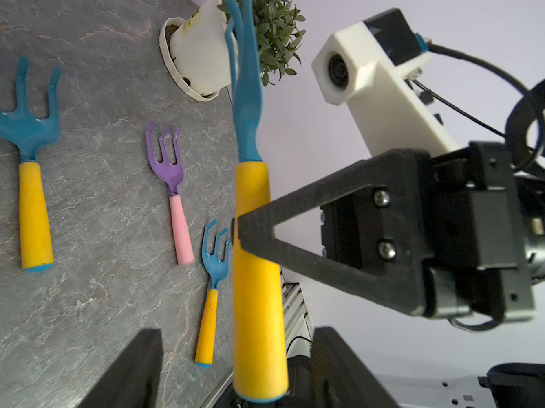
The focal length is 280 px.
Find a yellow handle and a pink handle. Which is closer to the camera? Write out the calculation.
Yellow handle: pixel (34, 224), depth ≈ 26.4 cm
Pink handle: pixel (184, 252), depth ≈ 41.2 cm
Comparison: 26.4 < 41.2
Answer: yellow handle
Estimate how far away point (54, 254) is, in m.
0.29
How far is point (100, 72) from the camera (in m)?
0.39
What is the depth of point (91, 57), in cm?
38.7
